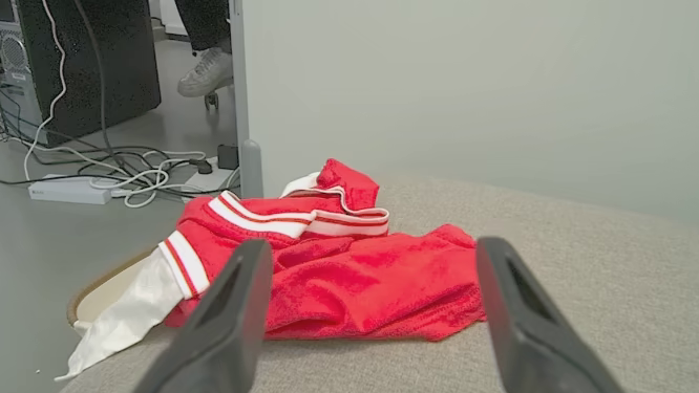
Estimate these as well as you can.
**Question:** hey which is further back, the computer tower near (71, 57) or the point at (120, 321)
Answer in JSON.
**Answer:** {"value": "computer tower near (71, 57)"}

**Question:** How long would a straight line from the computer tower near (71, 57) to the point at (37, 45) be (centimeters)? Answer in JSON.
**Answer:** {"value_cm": 11.0}

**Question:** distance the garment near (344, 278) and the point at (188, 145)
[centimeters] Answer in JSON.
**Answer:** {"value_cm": 148.2}

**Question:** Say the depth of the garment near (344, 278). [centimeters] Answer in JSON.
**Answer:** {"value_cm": 33.1}

